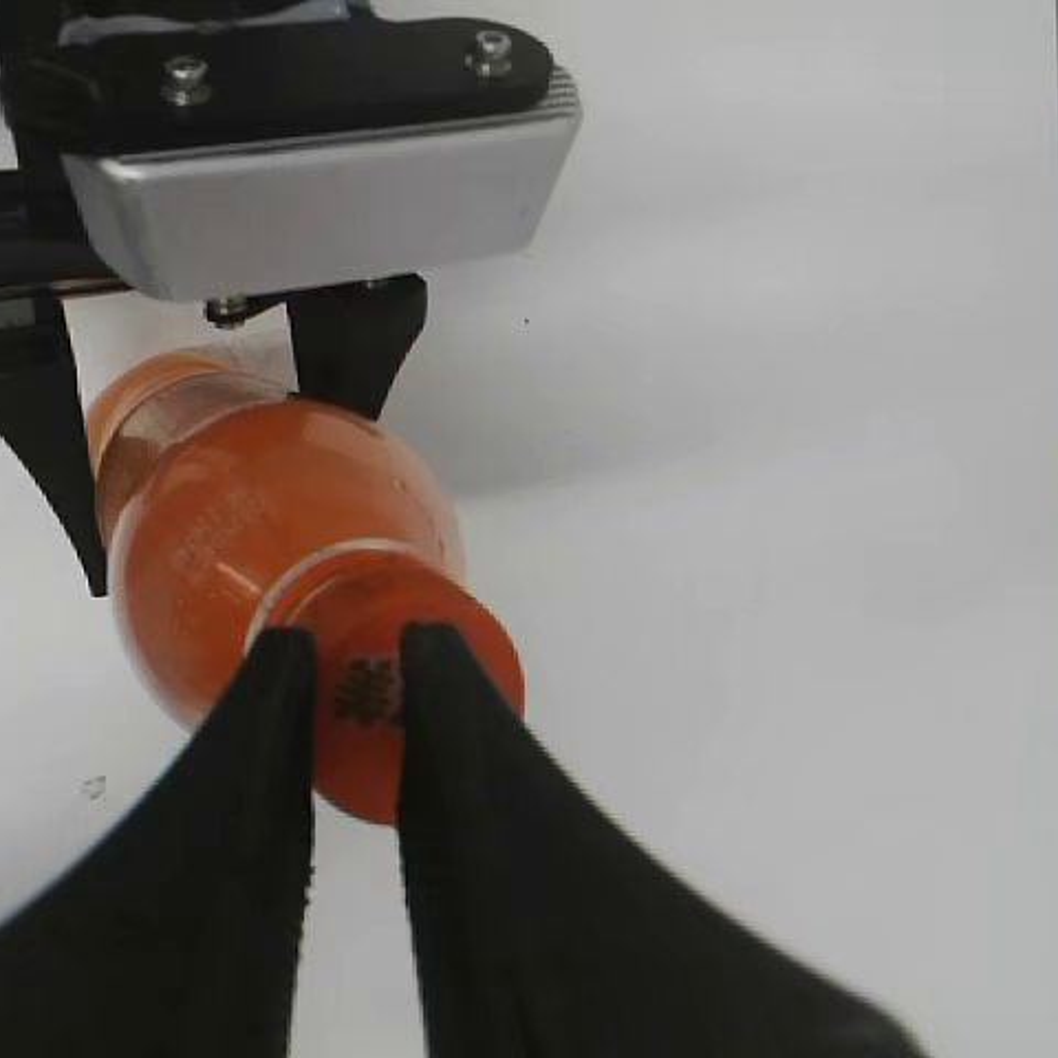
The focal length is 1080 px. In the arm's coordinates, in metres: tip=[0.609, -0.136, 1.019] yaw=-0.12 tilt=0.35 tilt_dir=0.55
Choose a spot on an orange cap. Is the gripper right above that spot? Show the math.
Orange cap: pixel (362, 600)
Going straight down, the gripper lands at: (364, 715)
Error right in the picture ≈ 0.002 m
Error up in the picture ≈ 0.011 m
Picture right, in the arm's axes = (cos(yaw), sin(yaw)) = (cos(-0.12), sin(-0.12)) = (0.993, -0.120)
Picture up, in the arm's axes = (-sin(yaw), cos(yaw)) = (0.120, 0.993)
Move = error right × picture right + error up × picture up = 0.002 × (0.993, -0.120) + 0.011 × (0.120, 0.993) = (0.003, 0.011) m
Goal = tip + move = (0.609, -0.136) + (0.003, 0.011) = (0.612, -0.125) m
Length of the move = √(0.003² + 0.011²) = 0.011 m
Lined up (within 0.02 m)? 0.011 < 0.02, so yes
